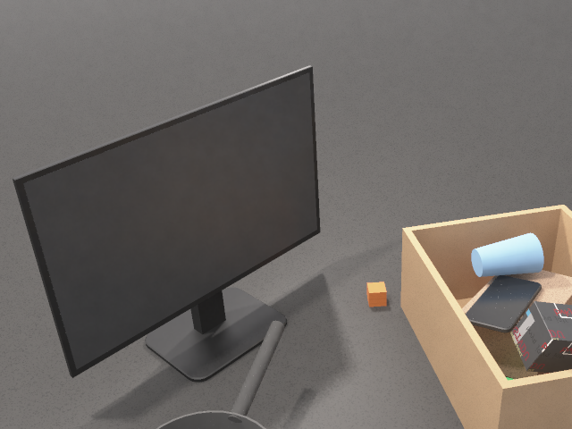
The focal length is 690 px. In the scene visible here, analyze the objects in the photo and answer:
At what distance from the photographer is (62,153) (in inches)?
78.97

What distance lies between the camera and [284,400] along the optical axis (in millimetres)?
1101

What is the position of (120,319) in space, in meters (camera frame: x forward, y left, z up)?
(1.081, 0.259, -0.164)

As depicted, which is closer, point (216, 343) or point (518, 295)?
point (518, 295)

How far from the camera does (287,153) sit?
4.031ft

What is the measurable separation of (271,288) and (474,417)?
0.51 metres

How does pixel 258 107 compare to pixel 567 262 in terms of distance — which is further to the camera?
pixel 567 262

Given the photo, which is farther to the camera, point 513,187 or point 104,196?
point 513,187

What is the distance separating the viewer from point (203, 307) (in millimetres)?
1219

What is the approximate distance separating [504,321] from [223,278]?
476 mm

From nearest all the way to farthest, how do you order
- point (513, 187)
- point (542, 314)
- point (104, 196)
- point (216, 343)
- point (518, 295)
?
point (542, 314) → point (104, 196) → point (518, 295) → point (216, 343) → point (513, 187)

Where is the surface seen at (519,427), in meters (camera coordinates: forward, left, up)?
(0.903, -0.305, -0.278)

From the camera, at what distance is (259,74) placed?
2503mm

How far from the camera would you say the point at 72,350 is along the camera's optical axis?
103.6 centimetres

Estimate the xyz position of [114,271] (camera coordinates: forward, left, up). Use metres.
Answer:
(1.043, 0.258, -0.085)

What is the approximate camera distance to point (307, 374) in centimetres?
115.0

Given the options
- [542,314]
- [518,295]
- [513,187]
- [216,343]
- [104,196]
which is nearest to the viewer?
[542,314]

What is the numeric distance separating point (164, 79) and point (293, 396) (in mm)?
1687

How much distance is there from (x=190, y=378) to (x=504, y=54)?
1.87 meters

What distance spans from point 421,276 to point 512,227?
0.22 metres

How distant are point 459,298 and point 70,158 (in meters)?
0.75

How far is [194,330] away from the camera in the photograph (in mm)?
1253

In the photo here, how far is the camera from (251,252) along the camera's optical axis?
1247 millimetres
